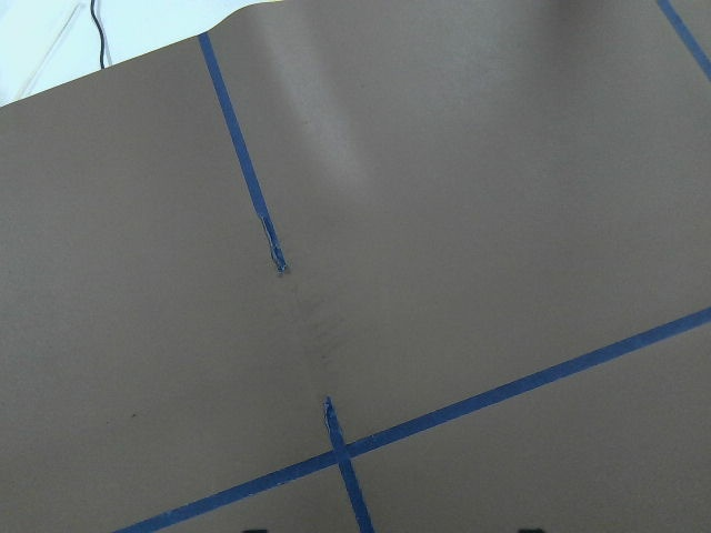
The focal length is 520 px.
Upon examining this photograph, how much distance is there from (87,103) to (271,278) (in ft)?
0.84

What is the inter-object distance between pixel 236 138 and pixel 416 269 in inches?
7.92

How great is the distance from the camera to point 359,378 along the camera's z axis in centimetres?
39.7

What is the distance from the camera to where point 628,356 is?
1.257 ft

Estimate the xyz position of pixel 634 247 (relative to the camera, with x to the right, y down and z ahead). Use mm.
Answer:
(218, -18, 404)

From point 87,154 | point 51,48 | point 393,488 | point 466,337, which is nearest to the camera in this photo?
point 393,488

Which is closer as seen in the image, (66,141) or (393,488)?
(393,488)

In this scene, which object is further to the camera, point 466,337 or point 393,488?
point 466,337

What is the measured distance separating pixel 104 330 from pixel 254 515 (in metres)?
0.19

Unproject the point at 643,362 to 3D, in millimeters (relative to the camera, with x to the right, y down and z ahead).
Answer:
(212, 69, 381)

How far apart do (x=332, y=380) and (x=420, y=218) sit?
0.490 ft

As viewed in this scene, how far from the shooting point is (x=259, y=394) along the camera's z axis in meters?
0.40

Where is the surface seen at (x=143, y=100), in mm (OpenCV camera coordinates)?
(-198, -158, 483)

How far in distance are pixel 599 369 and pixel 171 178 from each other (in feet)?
1.26

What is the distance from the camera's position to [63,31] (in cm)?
62.9

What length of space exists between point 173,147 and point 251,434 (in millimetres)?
262

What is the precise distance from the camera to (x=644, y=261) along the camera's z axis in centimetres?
40.1

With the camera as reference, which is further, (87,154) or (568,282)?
(87,154)

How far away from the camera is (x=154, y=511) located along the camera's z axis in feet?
1.26

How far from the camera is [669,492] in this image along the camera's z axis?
1.169 ft

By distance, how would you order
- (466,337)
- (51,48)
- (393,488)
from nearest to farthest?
1. (393,488)
2. (466,337)
3. (51,48)

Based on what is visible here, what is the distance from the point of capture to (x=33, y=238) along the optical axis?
454 mm

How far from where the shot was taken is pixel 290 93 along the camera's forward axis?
1.545 ft
